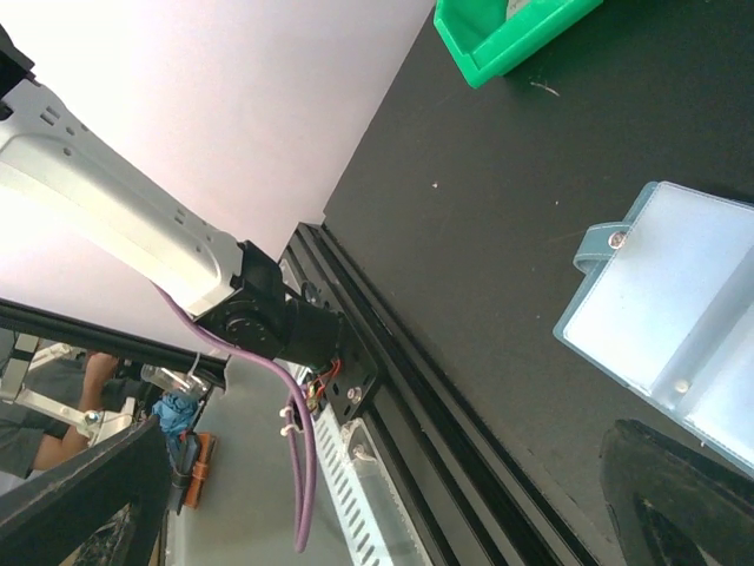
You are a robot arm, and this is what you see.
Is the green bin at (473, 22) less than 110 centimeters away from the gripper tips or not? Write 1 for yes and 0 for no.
1

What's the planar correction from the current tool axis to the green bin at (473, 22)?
right: 8.2 centimeters / up: 10.4 centimeters

